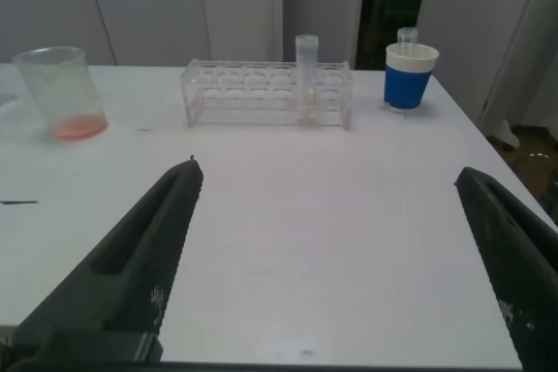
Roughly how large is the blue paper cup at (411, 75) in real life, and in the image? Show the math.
True span ≈ 9.8 cm
Edge pixels: (409, 108), (413, 44)
Span in the image = √((413 − 409)² + (108 − 44)²) = 64 px
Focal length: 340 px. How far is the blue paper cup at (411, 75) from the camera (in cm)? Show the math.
Distance = focal length × true span ÷ span in the image = 340 × 9.8 ÷ 64 = 52.1 cm
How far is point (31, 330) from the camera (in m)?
0.062
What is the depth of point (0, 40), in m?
1.240
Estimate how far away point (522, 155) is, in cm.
169.5
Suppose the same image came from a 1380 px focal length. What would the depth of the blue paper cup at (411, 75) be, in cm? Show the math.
Distance = focal length × true span ÷ span in the image = 1380 × 9.8 ÷ 64 = 211.3 cm
